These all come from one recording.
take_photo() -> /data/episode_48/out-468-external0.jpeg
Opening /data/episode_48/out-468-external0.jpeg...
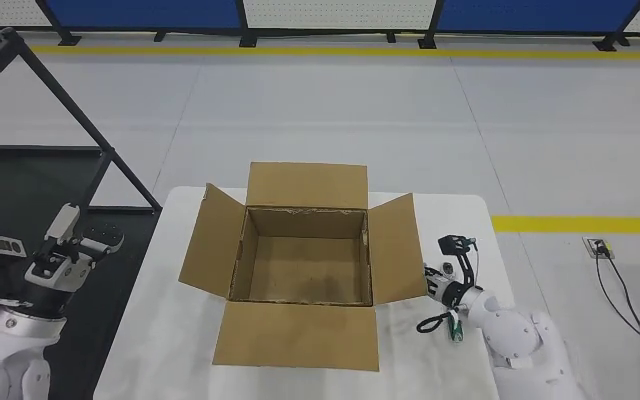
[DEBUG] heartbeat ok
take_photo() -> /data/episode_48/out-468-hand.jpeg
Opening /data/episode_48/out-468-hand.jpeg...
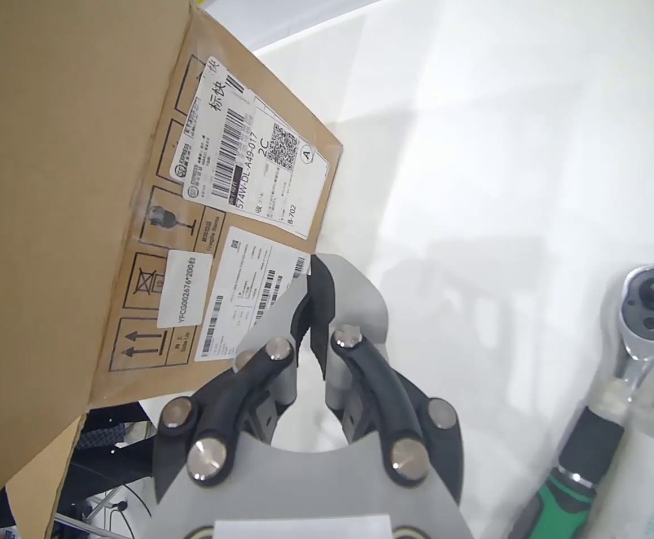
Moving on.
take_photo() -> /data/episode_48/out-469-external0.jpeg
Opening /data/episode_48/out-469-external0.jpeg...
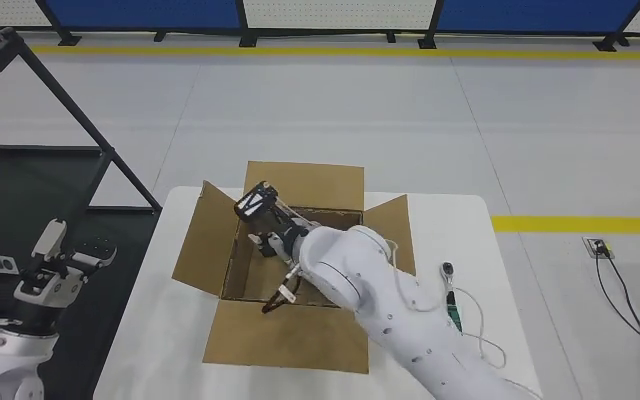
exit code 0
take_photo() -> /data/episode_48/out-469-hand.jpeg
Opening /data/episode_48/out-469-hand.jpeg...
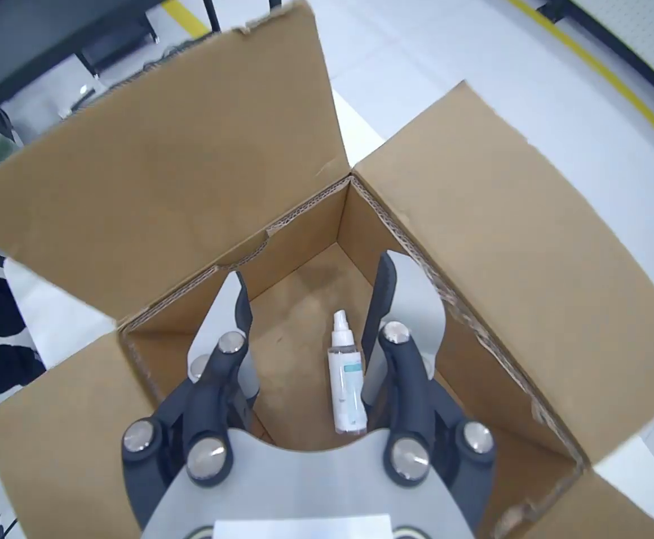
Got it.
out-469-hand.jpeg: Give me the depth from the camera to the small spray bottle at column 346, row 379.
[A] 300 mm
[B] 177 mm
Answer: A
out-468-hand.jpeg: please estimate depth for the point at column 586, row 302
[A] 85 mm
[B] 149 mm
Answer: B
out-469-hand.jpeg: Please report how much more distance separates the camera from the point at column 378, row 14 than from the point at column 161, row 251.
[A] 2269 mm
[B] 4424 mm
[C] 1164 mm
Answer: C
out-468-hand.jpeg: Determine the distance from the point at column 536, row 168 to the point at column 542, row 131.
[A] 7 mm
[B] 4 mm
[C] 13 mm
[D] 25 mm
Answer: D
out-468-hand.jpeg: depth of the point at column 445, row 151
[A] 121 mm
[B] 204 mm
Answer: B
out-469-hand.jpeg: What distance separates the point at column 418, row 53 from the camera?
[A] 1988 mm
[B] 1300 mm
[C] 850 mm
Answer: B
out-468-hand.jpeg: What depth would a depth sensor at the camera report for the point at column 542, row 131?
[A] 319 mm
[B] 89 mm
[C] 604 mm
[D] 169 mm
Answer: D
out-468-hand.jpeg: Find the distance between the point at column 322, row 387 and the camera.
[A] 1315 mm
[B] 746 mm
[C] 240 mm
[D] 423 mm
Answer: C
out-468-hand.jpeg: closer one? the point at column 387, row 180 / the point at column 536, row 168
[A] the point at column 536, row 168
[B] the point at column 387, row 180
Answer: A
